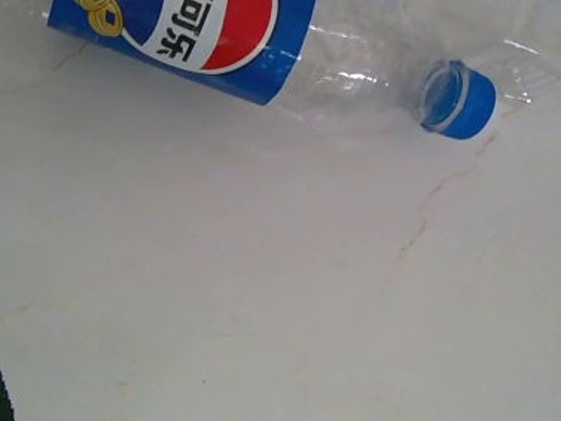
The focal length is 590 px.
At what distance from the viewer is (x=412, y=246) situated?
264mm

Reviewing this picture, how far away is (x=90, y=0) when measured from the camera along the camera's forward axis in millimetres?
169

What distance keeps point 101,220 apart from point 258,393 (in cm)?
8.8

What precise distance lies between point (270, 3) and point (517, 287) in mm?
189

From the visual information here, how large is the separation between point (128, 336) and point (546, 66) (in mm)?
219

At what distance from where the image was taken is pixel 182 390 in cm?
21.5

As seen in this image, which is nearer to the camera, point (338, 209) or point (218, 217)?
point (218, 217)

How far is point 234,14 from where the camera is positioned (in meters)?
0.18

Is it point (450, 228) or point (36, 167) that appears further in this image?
point (450, 228)

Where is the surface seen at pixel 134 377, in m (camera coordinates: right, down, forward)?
(-0.051, 0.058, 0.209)

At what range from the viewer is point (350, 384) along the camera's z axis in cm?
24.4

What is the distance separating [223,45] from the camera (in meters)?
0.18

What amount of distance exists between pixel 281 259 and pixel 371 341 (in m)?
0.05

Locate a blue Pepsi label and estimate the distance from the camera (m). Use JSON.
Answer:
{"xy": [194, 0], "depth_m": 0.175}

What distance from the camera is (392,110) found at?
0.26m

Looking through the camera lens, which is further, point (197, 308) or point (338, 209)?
point (338, 209)

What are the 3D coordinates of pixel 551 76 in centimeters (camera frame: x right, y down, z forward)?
(13.5, -6.7, 28.5)

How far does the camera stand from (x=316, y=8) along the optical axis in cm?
19.2
